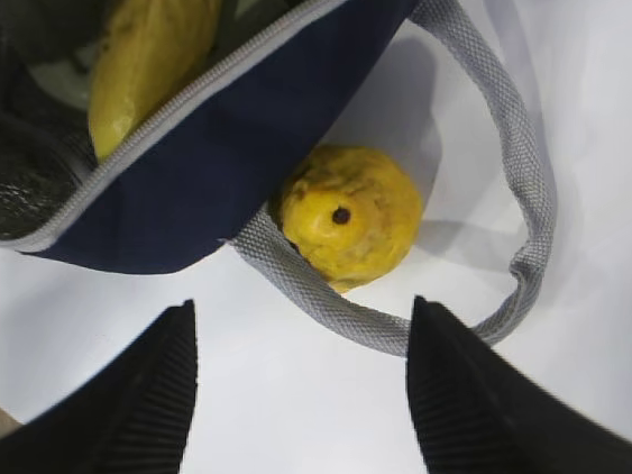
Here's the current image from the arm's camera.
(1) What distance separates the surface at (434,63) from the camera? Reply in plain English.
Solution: Looks like 270mm.
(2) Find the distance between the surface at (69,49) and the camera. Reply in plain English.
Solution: 263mm or so.
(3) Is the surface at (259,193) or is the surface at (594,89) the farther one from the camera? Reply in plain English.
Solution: The surface at (594,89).
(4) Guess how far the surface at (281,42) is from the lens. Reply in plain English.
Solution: That's 181mm.
